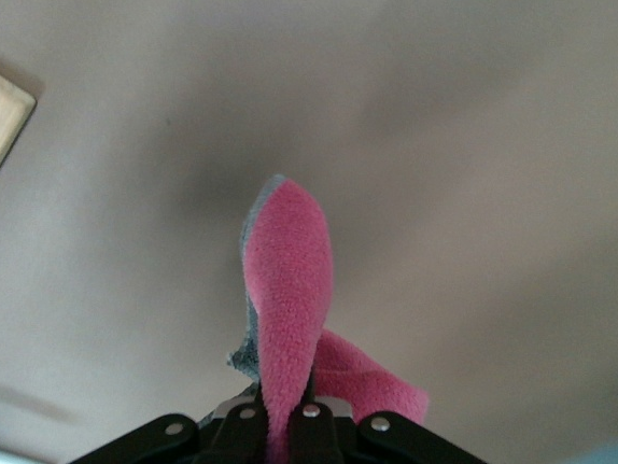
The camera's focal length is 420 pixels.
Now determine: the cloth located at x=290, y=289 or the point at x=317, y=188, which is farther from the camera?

point at x=317, y=188

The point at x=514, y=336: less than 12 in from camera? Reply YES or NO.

NO.

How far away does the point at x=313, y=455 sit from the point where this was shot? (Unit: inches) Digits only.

3.6

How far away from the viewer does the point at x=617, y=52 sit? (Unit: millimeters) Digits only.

272

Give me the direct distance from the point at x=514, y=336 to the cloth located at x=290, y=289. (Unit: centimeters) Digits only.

40.1

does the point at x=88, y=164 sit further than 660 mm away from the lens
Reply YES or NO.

NO.

